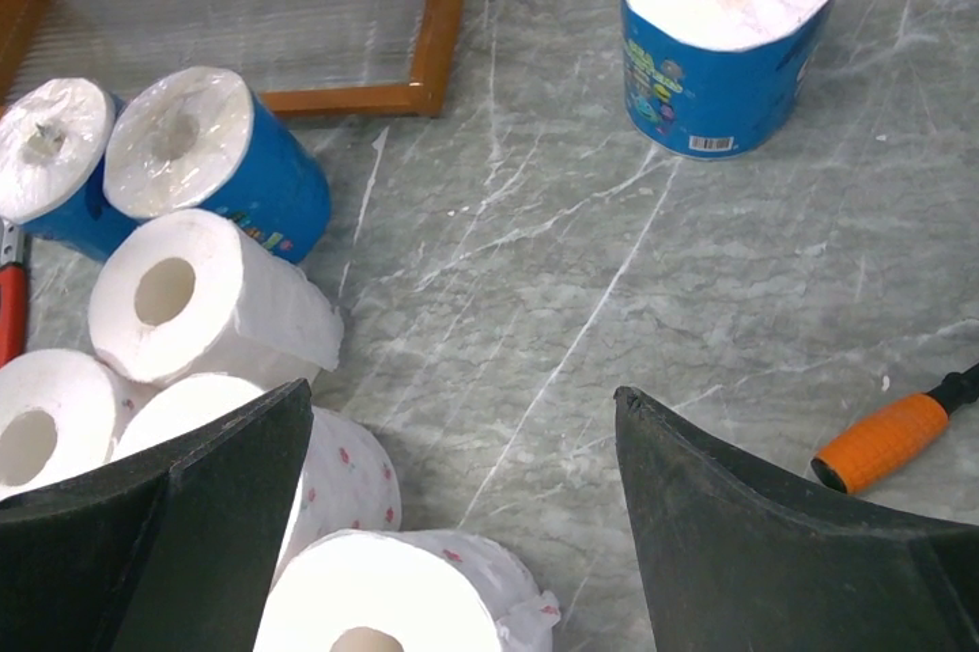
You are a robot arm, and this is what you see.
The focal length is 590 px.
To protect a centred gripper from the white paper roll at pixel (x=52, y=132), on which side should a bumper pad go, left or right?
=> left
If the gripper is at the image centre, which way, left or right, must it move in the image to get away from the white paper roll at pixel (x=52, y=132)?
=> right
